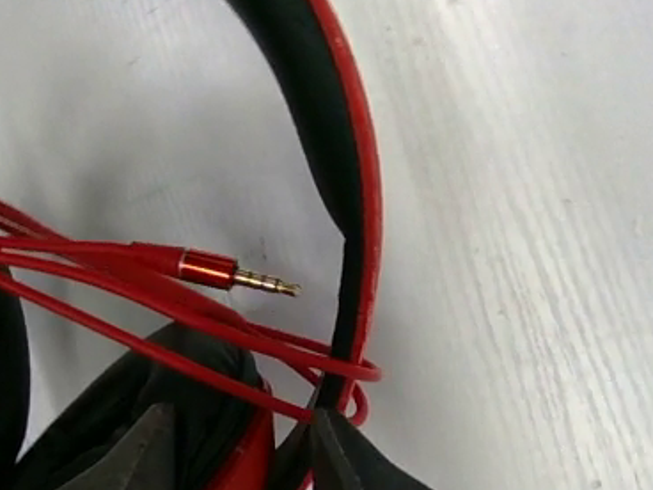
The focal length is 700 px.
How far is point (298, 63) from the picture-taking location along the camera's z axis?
14.2cm

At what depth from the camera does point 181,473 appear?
0.156 meters

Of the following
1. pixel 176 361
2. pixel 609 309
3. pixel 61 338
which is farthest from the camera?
pixel 61 338

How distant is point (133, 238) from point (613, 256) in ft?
0.548

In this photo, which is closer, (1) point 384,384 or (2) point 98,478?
(2) point 98,478

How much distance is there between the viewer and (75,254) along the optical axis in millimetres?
149

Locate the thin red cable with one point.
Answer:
[34,254]

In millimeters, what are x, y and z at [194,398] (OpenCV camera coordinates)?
(-33, 38, 168)

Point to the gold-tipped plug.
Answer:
(238,276)

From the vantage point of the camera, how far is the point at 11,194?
0.872ft

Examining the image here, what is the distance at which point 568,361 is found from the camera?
0.238 m

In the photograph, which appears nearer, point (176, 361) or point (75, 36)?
point (176, 361)

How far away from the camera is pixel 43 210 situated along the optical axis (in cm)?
26.4

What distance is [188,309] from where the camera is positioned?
0.162m

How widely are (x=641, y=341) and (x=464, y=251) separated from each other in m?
0.064

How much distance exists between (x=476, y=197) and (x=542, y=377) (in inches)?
2.52

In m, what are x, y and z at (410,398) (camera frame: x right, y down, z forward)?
(0.029, 0.054, 0.244)

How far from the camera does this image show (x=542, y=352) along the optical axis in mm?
239

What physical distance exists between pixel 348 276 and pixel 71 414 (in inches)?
3.39
